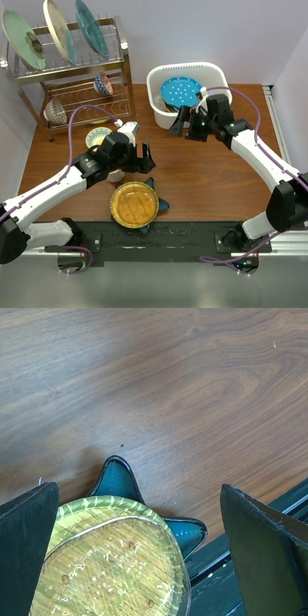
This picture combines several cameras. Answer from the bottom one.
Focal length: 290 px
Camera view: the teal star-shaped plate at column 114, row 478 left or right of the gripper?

From what I can see, left.

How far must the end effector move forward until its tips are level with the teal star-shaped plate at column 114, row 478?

About 0.071 m along the axis.

